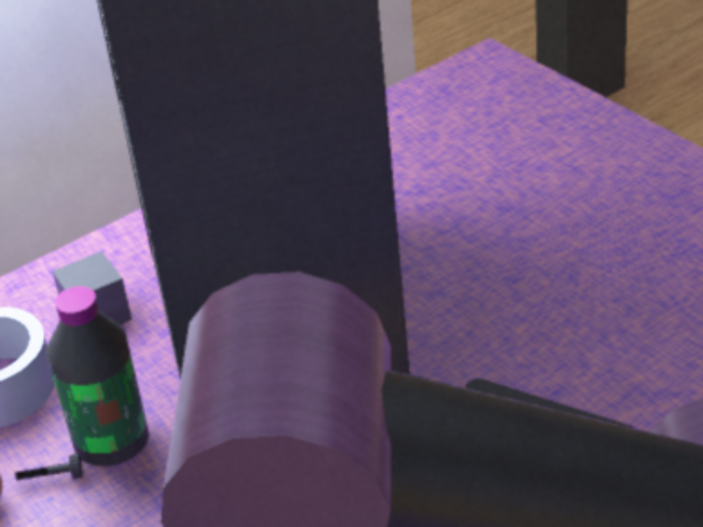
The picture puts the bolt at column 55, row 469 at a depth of 115.8 centimeters.
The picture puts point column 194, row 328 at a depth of 41.7 centimeters.
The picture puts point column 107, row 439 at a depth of 115.5 centimeters.
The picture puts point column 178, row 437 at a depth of 38.3 centimeters.
